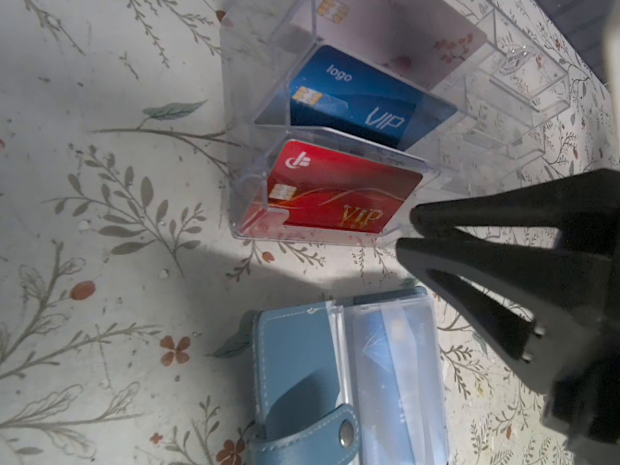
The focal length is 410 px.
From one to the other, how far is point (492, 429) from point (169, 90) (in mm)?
301

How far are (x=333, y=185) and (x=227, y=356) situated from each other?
88 mm

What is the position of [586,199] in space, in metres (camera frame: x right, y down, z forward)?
(0.095, -0.011, 0.125)

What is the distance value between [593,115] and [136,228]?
666 mm

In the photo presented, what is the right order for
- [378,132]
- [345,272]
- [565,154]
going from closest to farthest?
[378,132], [345,272], [565,154]

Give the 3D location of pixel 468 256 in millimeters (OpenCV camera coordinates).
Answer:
(56, 8, 136)

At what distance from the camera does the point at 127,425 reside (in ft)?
0.560

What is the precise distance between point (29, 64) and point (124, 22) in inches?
1.63

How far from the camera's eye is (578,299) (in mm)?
104

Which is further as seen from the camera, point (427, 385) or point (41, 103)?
point (427, 385)

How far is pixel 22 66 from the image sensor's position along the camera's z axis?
0.590 ft

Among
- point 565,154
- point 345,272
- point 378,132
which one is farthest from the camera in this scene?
point 565,154

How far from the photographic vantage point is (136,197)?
0.190 metres

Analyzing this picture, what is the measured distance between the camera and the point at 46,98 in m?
0.181

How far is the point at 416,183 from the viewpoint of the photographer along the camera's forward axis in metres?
0.223

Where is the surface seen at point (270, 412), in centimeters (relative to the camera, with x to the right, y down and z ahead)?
(-1.3, 6.1, 15.2)

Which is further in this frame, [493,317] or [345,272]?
[345,272]

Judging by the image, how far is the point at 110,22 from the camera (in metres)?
0.200

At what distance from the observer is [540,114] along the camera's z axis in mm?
425

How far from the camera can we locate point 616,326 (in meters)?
0.097

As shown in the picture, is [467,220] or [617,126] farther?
[467,220]

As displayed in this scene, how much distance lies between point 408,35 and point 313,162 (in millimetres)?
70

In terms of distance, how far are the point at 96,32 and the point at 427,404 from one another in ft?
0.731
